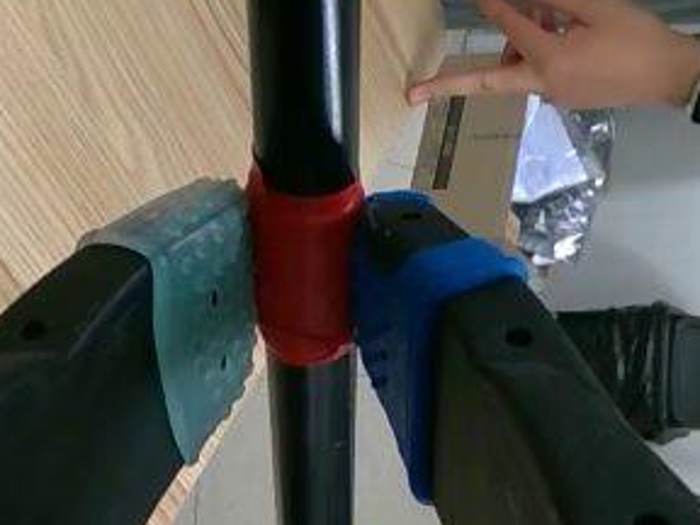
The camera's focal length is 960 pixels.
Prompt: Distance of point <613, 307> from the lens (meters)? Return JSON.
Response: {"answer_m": 2.303}

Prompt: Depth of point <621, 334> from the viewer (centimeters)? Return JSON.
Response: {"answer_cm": 205.1}

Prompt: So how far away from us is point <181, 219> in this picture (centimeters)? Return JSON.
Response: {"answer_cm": 10.9}

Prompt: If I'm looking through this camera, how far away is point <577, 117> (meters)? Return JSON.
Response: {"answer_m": 2.060}

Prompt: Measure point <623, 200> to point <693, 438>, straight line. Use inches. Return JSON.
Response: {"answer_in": 23.1}

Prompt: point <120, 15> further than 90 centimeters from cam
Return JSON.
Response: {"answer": false}

